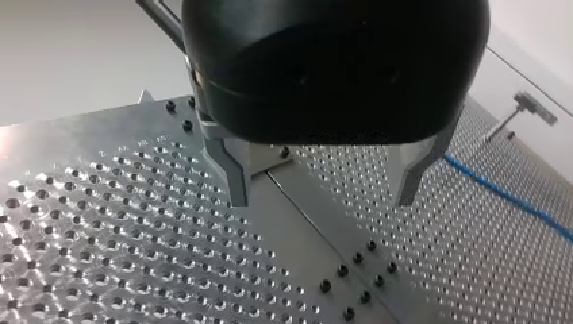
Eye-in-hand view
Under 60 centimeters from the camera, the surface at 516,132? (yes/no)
No
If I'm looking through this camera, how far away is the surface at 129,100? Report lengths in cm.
43.7 centimeters
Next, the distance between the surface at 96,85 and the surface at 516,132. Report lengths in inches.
39.3 inches
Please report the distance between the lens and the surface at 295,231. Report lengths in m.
0.399 meters
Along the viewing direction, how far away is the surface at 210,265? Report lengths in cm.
32.7 centimeters
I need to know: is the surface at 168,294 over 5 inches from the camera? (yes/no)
Yes
